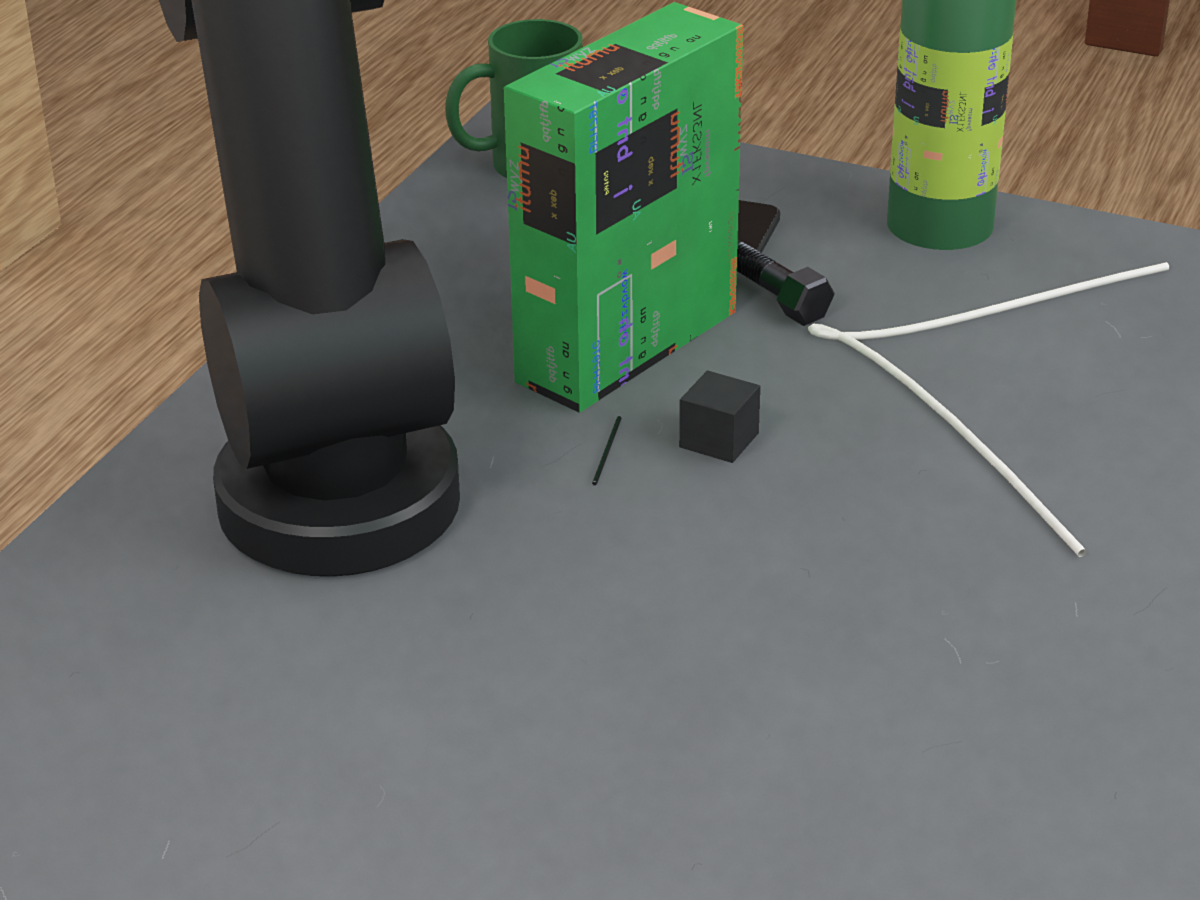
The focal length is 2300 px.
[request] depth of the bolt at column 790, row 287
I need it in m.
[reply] Approximately 1.52 m
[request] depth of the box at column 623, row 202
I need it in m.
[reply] Approximately 1.40 m
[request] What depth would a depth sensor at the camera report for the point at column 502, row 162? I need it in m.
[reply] Approximately 1.70 m
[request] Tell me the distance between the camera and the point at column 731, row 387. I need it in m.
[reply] Approximately 1.40 m
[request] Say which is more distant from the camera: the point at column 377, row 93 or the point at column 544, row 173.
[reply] The point at column 377, row 93
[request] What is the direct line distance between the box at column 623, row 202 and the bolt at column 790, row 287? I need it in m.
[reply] Approximately 0.17 m
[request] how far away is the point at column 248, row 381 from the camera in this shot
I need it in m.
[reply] Approximately 1.24 m
